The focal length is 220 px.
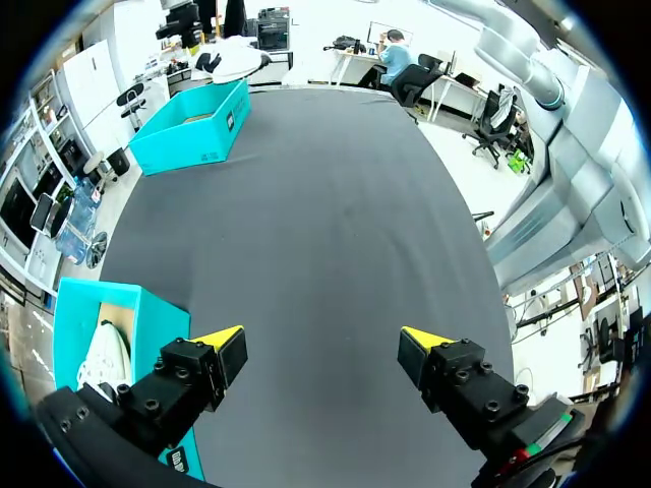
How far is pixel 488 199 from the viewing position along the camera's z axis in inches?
65.94

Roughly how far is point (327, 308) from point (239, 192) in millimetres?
317

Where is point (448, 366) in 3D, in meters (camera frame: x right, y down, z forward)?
(0.046, 0.044, 0.061)

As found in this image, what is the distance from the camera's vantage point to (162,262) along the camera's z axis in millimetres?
350

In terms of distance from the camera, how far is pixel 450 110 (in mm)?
2821

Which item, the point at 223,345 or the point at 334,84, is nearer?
the point at 223,345

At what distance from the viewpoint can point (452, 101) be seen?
104.51 inches

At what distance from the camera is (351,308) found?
0.345 m

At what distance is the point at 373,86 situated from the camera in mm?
1993

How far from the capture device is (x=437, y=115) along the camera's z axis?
2609 mm

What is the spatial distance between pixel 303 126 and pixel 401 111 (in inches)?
19.06

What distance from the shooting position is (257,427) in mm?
235

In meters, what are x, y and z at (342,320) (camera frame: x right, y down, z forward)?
(0.030, 0.116, 0.334)

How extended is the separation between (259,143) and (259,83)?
292.6 centimetres

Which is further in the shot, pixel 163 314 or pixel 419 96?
pixel 419 96

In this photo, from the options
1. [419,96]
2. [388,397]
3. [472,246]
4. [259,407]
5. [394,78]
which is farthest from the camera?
[419,96]

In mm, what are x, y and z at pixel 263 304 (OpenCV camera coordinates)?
(-99, 91, 336)

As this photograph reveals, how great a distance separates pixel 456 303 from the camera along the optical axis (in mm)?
359

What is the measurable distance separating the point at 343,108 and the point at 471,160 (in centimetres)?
224.2

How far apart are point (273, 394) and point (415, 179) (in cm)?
58.1

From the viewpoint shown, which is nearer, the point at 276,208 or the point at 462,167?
the point at 276,208

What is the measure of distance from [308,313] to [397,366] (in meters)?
0.173

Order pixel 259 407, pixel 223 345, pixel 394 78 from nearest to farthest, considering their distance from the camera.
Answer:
1. pixel 223 345
2. pixel 259 407
3. pixel 394 78
